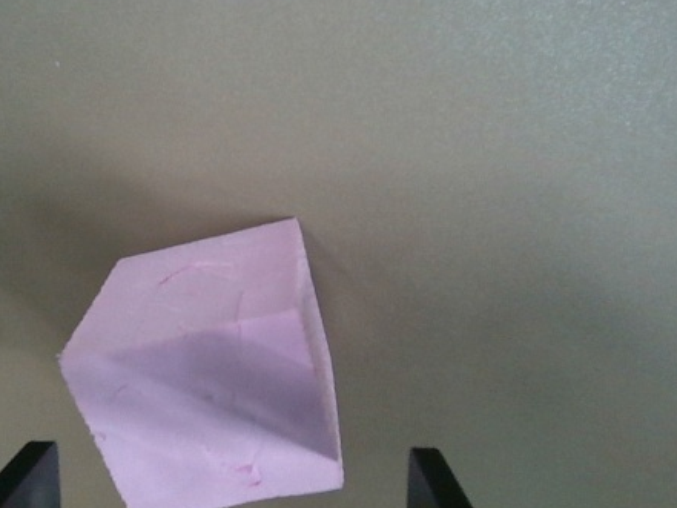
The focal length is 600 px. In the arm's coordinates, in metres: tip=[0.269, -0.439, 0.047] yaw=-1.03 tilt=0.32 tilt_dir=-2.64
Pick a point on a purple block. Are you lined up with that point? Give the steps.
Purple block: pixel (197, 364)
Going straight down, the gripper lands at: (234, 477)
Error right in the image: about -0.007 m
Error up in the image: about 0.041 m
Image right, in the arm's axes = (cos(yaw), sin(yaw)) = (cos(-1.03), sin(-1.03)) = (0.515, -0.857)
Image up, in the arm's axes = (-sin(yaw), cos(yaw)) = (0.857, 0.515)
Move = error right * image right + error up * image up = -0.007 * (0.515, -0.857) + 0.041 * (0.857, 0.515) = (0.032, 0.027) m
Target = tip + move = (0.269, -0.439) + (0.032, 0.027) = (0.301, -0.412) m
Length of the move = sqrt(0.032^2 + 0.027^2) = 0.042 m
Lined up (within 0.02 m)? 0.042 >= 0.02, so no
